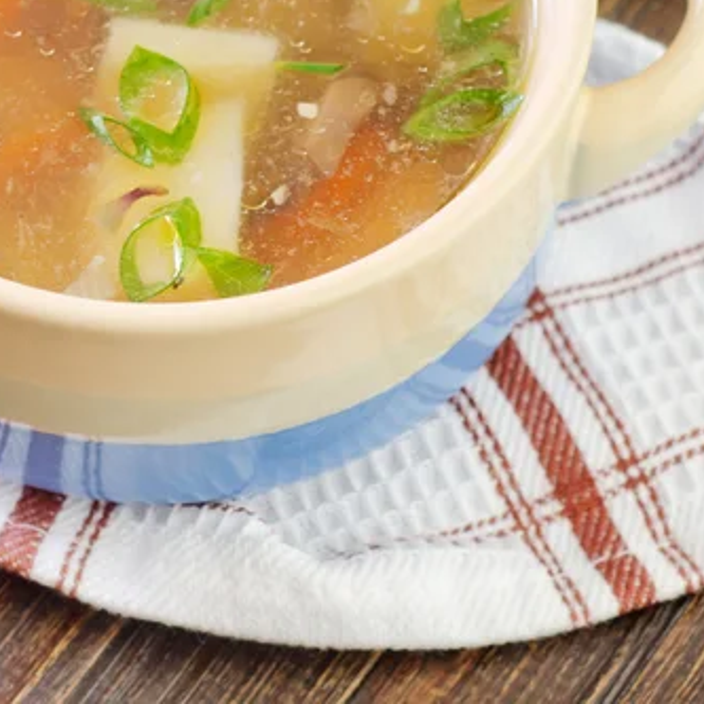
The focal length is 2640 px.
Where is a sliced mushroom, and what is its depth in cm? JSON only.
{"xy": [339, 119], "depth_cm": 41.5}
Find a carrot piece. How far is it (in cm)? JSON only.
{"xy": [320, 214], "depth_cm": 40.4}
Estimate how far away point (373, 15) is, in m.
0.428
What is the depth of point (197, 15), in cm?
42.5
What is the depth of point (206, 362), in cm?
38.1
